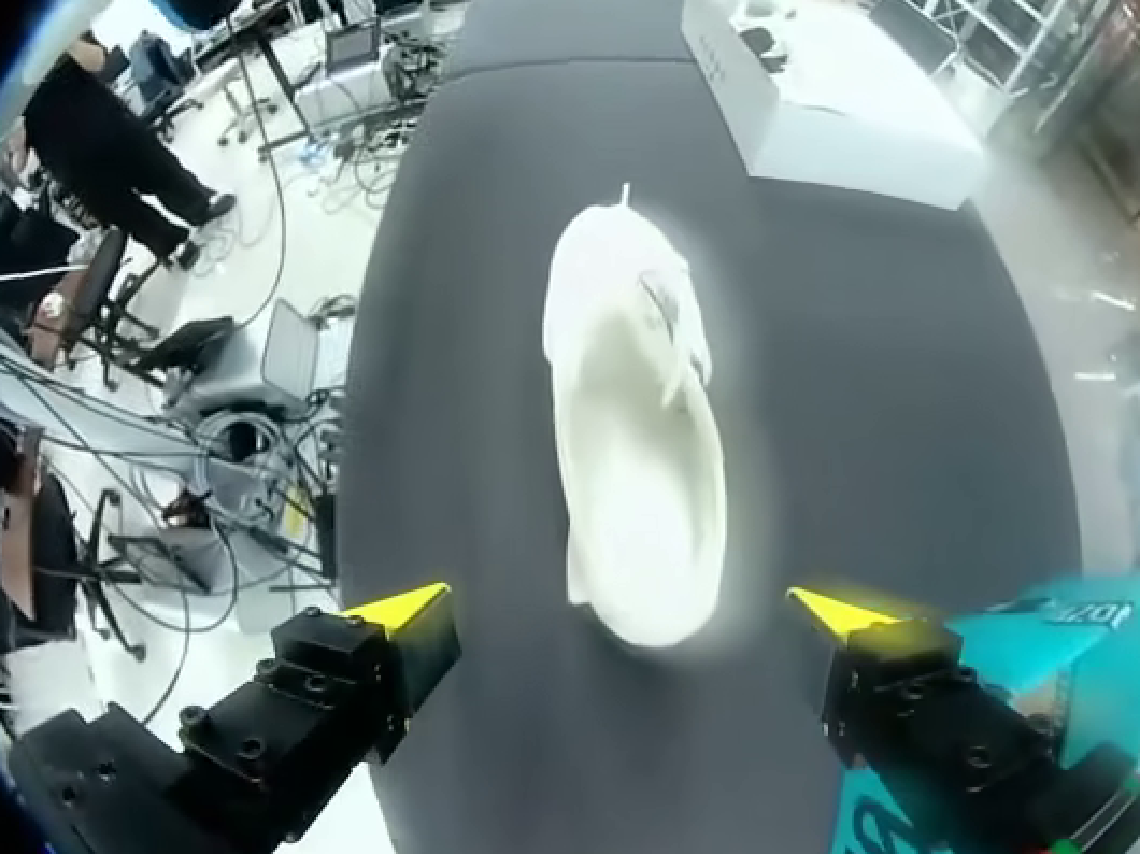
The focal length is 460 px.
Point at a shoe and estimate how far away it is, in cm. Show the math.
Pixel: (639, 427)
Edge pixels: (555, 424), (711, 409)
Size in the image = √((711 - 555)² + (424 - 409)²) = 157 px
True size ≈ 7.5 cm
Depth = focal length × true size / size in the image = 460 × 7.5 / 157 = 22.0 cm
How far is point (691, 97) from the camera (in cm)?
41.8
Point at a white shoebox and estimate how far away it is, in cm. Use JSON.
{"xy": [833, 104], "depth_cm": 29.3}
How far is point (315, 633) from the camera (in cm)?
6.4
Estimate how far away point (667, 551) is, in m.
0.233
